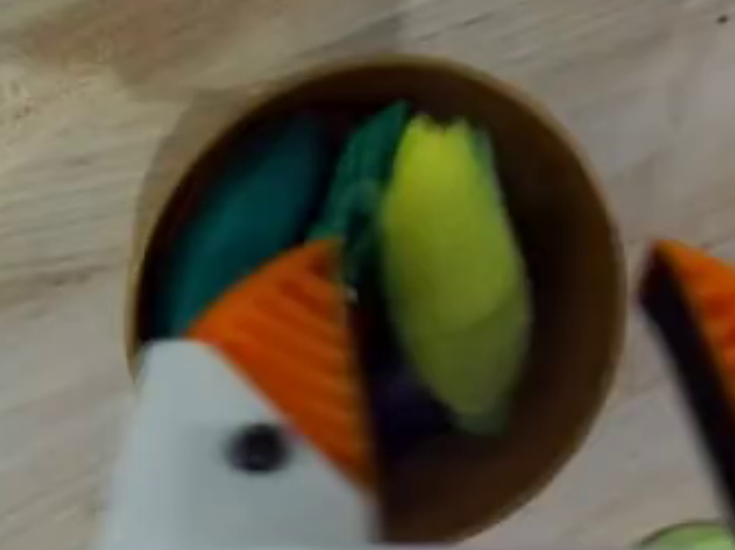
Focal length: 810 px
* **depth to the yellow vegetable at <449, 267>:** 0.22 meters.
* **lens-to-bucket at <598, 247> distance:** 0.25 meters.
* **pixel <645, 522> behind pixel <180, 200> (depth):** 0.14 meters.
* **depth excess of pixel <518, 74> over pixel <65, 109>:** 0.05 meters.
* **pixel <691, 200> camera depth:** 0.36 meters.
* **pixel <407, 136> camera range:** 0.23 meters.
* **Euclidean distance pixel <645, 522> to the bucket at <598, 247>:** 0.16 meters.
